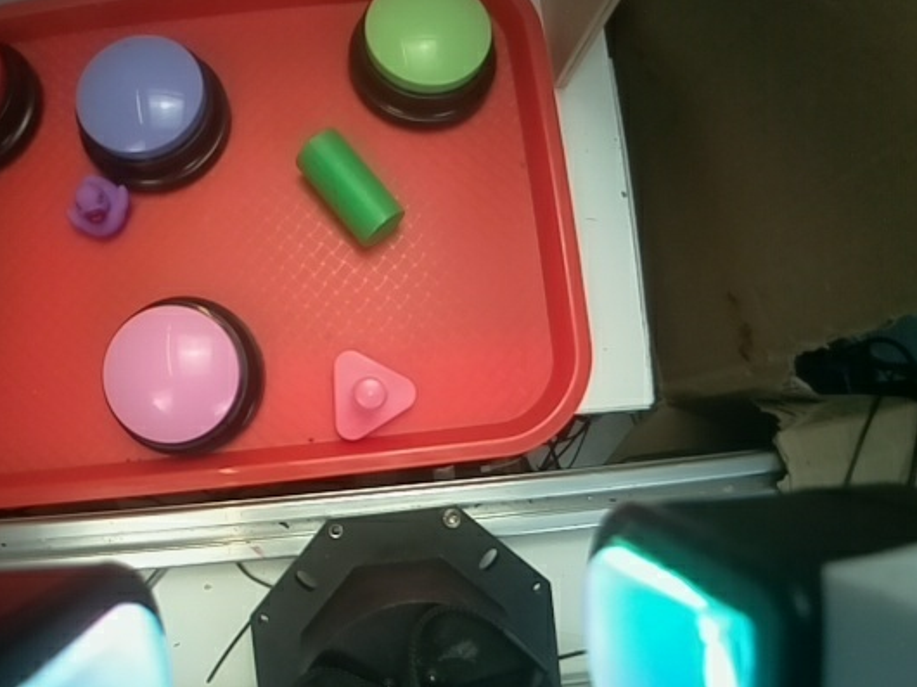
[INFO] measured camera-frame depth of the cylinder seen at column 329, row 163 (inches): 11.6
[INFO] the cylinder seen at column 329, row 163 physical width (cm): 2.9
